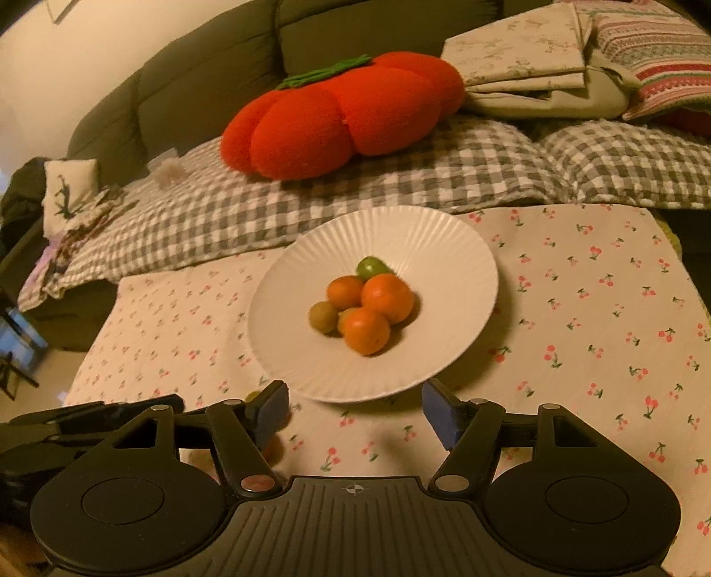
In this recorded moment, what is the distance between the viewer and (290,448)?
233 mm

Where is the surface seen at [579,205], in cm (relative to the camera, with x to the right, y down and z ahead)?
(23.2, -10.6, 27.8)

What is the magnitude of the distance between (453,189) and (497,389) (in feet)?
0.733

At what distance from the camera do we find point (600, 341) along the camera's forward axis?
20.7 cm

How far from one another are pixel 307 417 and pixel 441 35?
2.674ft

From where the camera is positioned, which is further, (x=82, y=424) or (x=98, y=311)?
(x=98, y=311)

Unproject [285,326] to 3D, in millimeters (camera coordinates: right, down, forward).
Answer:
(-63, 17, 287)

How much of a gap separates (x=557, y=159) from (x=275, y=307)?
417 mm

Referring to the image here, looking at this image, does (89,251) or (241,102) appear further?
(241,102)

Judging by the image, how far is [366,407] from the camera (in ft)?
0.777

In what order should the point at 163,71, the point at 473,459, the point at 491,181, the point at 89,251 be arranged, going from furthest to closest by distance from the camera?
the point at 163,71
the point at 89,251
the point at 491,181
the point at 473,459

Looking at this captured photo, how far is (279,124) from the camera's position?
0.338m

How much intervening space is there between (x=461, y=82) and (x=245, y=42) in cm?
70.0

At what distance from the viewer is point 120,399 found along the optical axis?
322 millimetres

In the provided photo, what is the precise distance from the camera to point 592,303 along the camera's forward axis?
0.754 ft

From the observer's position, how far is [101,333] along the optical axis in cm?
43.4

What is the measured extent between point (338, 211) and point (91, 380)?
0.429 m

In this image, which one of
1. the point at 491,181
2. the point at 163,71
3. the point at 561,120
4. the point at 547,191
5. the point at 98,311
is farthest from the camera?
the point at 163,71

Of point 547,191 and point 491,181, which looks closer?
point 547,191

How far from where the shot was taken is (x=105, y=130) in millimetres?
852

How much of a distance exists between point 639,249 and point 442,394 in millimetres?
288

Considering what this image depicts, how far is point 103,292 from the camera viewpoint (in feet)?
1.874

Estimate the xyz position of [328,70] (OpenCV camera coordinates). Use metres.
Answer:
(-0.039, -0.331, 0.377)
